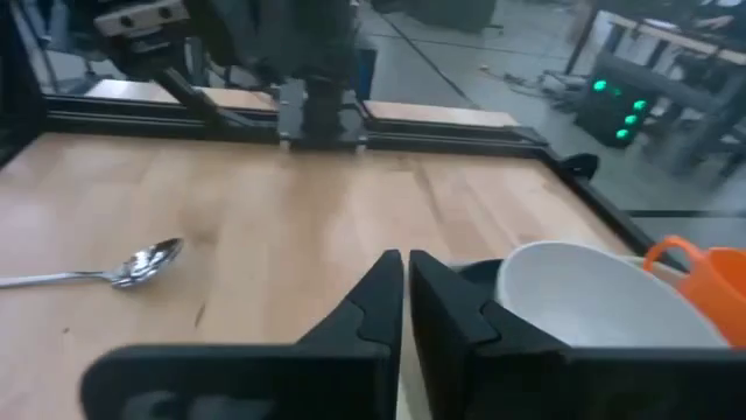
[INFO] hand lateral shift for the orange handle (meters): right by 0.264
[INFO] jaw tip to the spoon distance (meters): 0.277
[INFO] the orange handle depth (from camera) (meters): 0.343
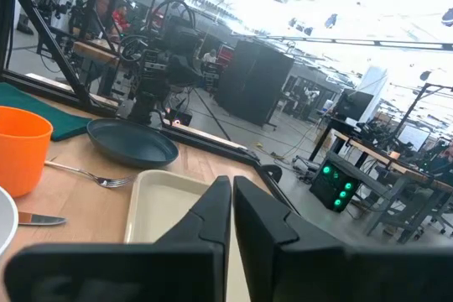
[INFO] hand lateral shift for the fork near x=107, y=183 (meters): left by 0.169
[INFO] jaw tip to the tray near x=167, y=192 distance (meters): 0.394
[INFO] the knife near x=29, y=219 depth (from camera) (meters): 0.314
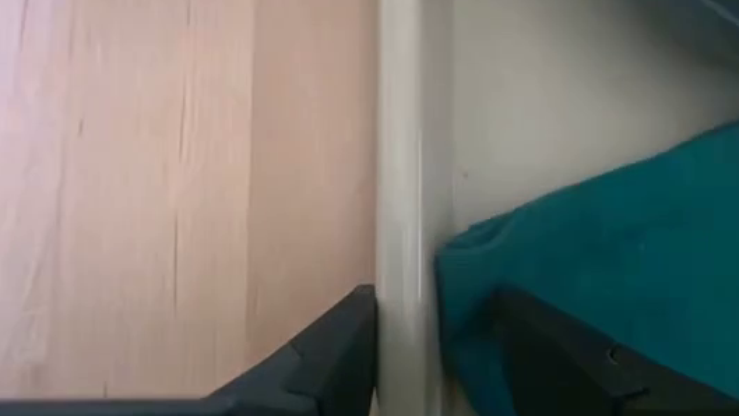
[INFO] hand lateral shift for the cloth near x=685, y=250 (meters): right by 0.063
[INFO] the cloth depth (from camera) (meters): 0.115
